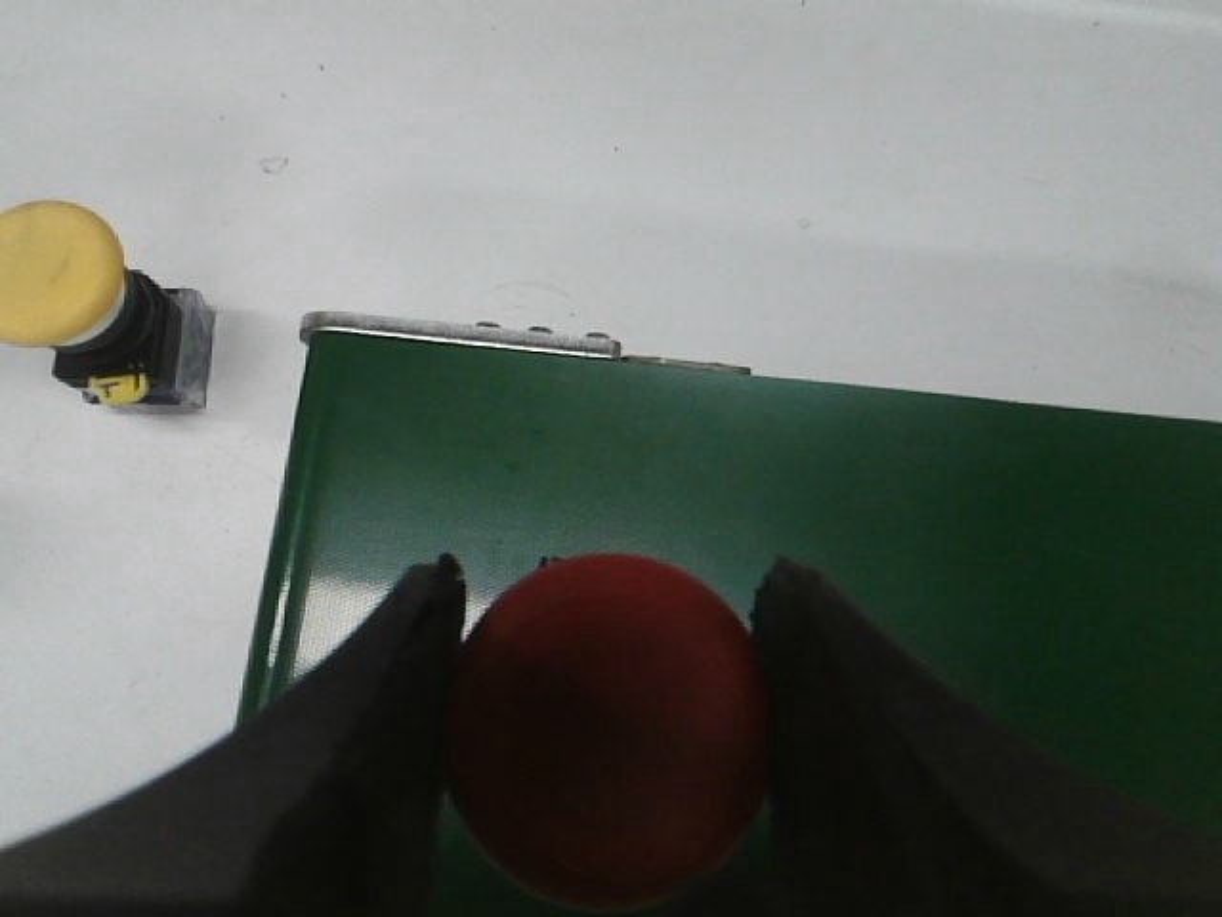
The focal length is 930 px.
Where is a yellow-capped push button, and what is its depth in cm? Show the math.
Pixel: (62, 256)
Endpoints: (63, 203), (63, 344)
Span in the image = 344 − 203 = 141 px
Real span ≈ 3.5 cm
Distance = focal length × real span ÷ span in the image = 930 × 3.5 ÷ 141 = 23.1 cm
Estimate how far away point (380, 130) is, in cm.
32.5
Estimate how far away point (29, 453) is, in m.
0.291
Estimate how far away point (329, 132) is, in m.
0.324
